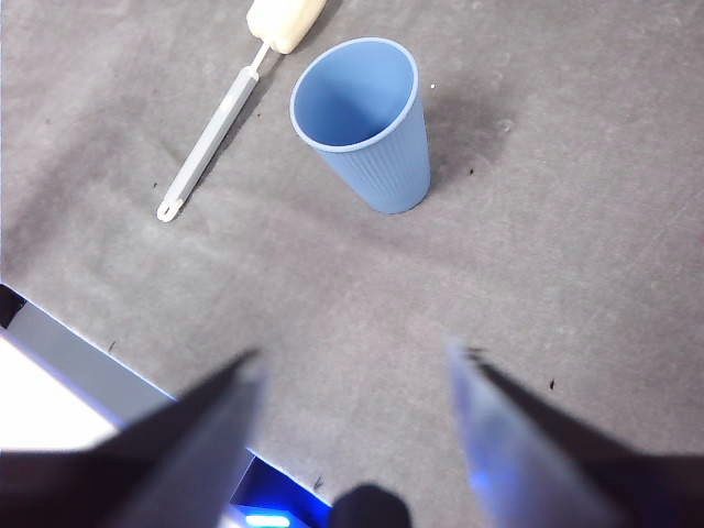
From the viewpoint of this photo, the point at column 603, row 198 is 33.6 centimetres away.
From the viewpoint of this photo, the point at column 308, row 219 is 40.8 centimetres away.
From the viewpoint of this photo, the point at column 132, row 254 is 45.4 centimetres away.
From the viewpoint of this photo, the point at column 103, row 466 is 6.1 centimetres away.
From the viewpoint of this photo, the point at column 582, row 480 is 7.3 centimetres away.
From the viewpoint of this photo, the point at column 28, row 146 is 56.3 centimetres away.
